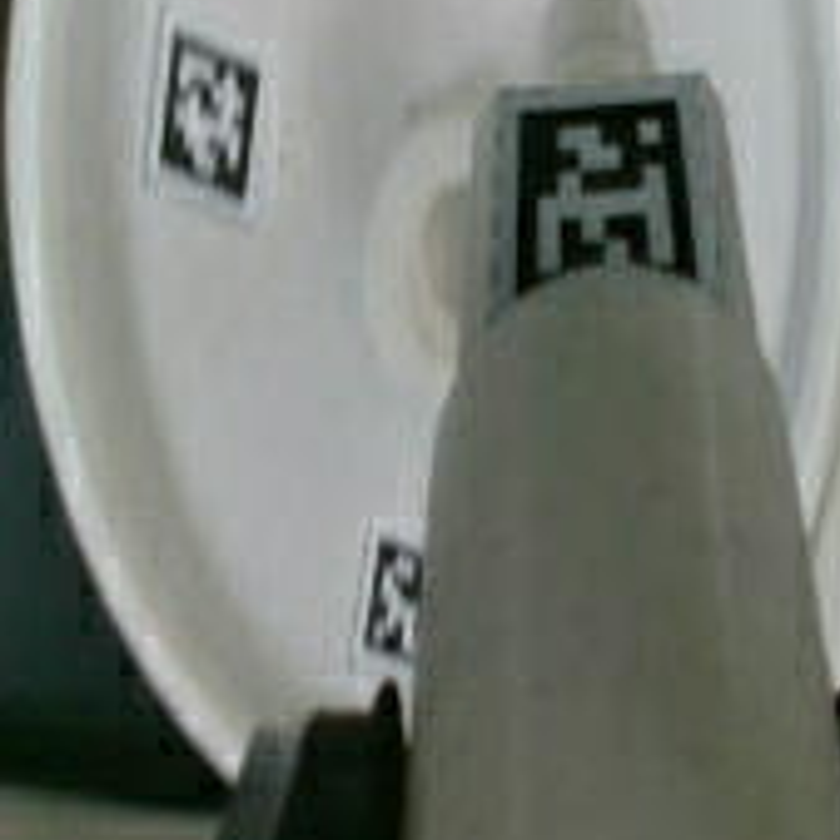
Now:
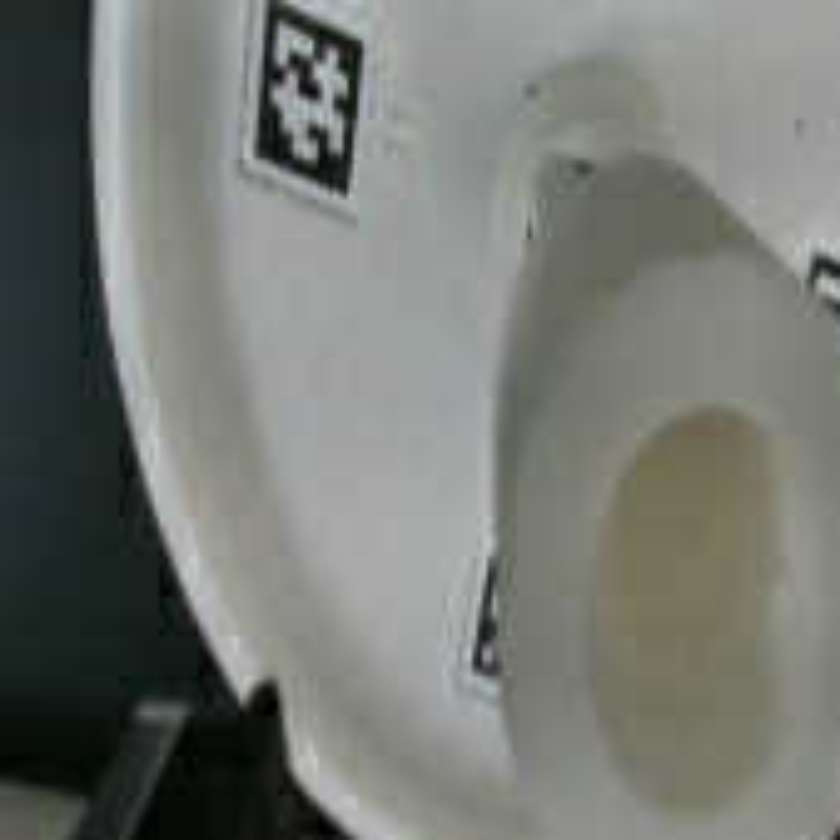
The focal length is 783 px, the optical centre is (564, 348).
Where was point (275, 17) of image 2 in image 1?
[180, 45]
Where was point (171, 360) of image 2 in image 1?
[82, 349]
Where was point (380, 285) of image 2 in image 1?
[274, 285]
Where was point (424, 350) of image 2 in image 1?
[315, 345]
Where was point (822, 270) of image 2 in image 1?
hidden
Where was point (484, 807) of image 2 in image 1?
hidden
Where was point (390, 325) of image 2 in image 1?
[283, 322]
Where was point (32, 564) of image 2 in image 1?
out of view
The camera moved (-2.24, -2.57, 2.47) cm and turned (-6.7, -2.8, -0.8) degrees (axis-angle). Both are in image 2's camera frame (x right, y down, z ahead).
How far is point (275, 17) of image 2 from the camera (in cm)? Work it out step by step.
Same point in image 1: (180, 45)
Lens distortion: small, but non-square pixels can throw off triangulation
Depth by eye ≈ 16.3 cm
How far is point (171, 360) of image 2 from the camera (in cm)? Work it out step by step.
Same point in image 1: (82, 349)
Lens distortion: small
Corrected for the turn = (82, 349) rotated by (6.7, 2.8, 0.8) degrees = (131, 252)
Disparity in y = 252 - 360 = -108 px
Pixels from centre = 252 - 348 = -96 px
Depth = (focal length × move down - pixels from centre × move ahead) / disparity = (783 × (-2.57) - (-96) × 2.47) / (-108) = (-2012.31 - (-237.12)) / (-108) = -1775.19 / (-108) = 16.4 cm
